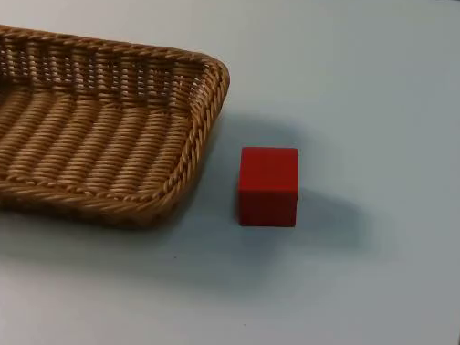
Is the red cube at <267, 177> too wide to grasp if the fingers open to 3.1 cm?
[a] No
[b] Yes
[b] Yes
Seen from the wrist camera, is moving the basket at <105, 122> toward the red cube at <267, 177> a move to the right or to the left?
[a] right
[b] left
[a] right
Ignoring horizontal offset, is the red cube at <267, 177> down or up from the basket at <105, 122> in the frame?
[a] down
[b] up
[a] down
